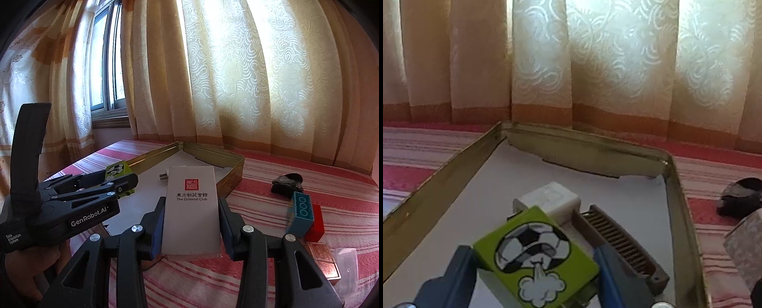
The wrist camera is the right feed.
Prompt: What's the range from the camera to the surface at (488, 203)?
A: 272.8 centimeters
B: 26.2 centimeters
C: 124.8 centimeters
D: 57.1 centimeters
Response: B

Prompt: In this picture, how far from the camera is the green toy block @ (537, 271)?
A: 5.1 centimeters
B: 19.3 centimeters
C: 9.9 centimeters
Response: C

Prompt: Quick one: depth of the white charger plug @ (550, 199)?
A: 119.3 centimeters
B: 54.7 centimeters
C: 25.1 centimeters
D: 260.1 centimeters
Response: C

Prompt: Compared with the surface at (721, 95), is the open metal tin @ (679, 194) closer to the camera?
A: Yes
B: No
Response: A

